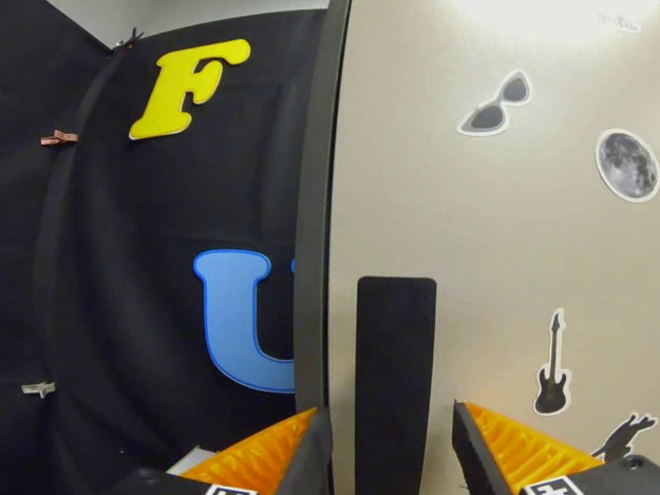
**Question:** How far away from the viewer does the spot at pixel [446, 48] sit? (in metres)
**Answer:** 0.161 metres

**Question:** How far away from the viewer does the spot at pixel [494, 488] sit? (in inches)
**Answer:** 2.5 inches

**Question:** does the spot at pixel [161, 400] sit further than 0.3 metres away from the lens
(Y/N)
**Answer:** Y

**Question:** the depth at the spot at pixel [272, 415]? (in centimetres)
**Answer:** 60.0 centimetres

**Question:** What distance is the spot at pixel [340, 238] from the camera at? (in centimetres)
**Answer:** 16.5 centimetres

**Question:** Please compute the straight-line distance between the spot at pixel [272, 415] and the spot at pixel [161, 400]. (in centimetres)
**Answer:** 26.4 centimetres

